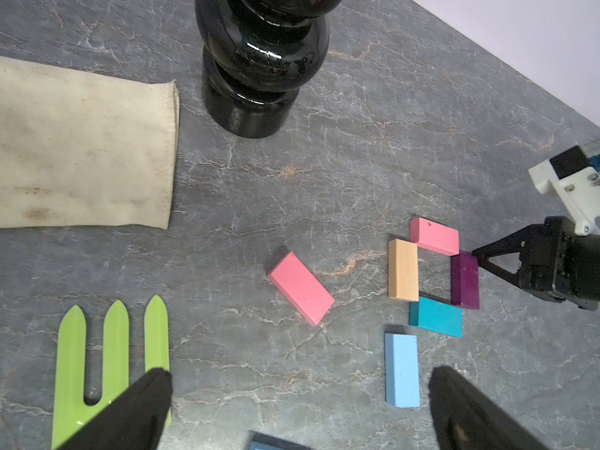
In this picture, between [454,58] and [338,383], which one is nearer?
[338,383]

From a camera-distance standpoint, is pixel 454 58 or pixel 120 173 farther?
pixel 454 58

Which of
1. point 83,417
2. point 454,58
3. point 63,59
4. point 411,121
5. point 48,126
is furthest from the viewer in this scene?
point 454,58

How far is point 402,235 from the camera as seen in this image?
32.2 cm

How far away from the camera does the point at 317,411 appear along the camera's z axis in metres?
0.238

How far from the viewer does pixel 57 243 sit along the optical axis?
0.199 metres

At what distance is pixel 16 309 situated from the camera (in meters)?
0.181

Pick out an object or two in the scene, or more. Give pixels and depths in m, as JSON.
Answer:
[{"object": "green garden fork", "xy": [109, 359], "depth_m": 0.190}, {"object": "loose pink block", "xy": [300, 288], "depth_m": 0.244}]

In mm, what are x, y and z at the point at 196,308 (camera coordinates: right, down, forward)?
(-86, 65, 223)

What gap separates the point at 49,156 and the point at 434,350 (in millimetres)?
395

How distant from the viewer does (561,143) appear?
0.516 m

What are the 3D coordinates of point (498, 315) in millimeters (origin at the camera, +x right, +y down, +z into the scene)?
(250, 107, 348)

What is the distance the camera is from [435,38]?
17.63 inches

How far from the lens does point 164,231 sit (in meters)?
0.228

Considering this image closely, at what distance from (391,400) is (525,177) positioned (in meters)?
0.403

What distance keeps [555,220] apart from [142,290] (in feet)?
1.193

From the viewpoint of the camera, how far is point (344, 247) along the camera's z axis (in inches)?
11.39

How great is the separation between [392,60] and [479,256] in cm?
27.5
